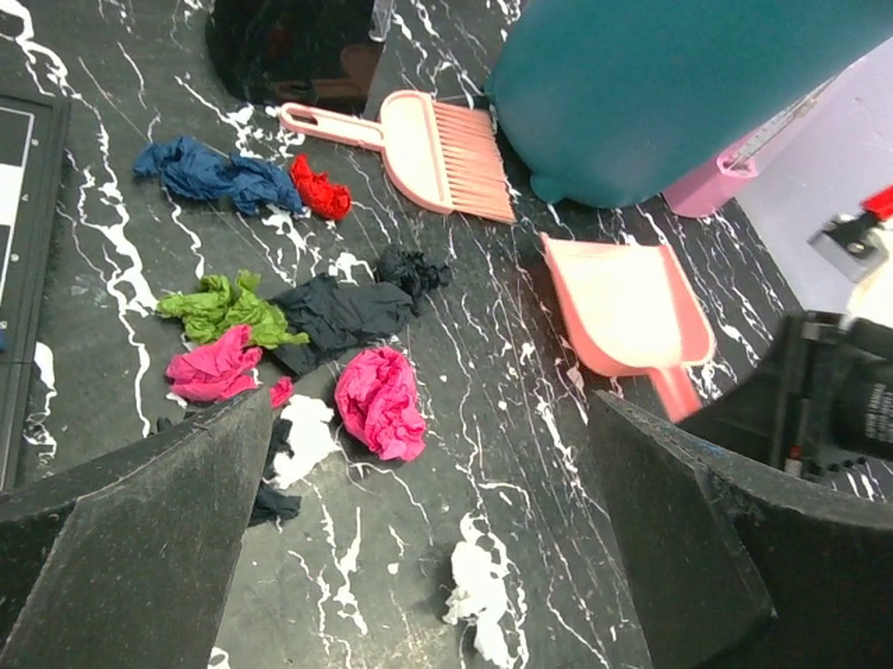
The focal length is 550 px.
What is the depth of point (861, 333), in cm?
29.5
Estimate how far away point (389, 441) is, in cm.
30.4
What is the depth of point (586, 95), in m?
0.408
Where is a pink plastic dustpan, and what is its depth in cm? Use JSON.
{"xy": [634, 317], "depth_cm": 48.6}
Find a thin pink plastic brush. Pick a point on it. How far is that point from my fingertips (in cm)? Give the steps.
Where the fingertips would meet: at (429, 405), depth: about 14.9 cm
Thin pink plastic brush: at (438, 149), depth: about 45.0 cm
Forward = object depth - fingertip depth = 45.0 - 14.9 = 30.1 cm
Right of the fingertips: about 0.4 cm
Down from the fingertips: about -17.4 cm
Total distance = sqrt(forward^2 + right^2 + down^2) = sqrt(30.1^2 + 0.4^2 + (-17.4)^2) = 34.8 cm
